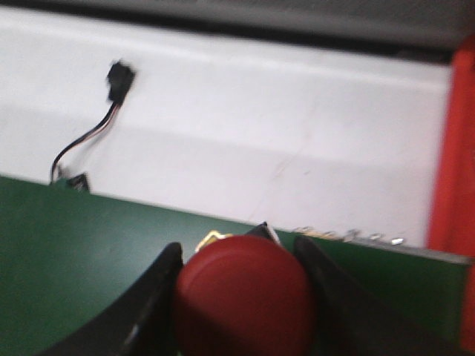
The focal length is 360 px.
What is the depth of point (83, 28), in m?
0.39
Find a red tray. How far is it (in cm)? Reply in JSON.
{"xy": [454, 170], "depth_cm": 29.7}
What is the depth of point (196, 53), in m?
0.36
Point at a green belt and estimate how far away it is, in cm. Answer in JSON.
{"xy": [67, 245], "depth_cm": 25.8}
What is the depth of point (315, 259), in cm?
9.5
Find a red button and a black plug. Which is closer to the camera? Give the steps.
Red button: pixel (243, 294), depth ≈ 8.4 cm
Black plug: pixel (112, 90), depth ≈ 35.5 cm
Depths: 8.4 < 35.5
Answer: red button
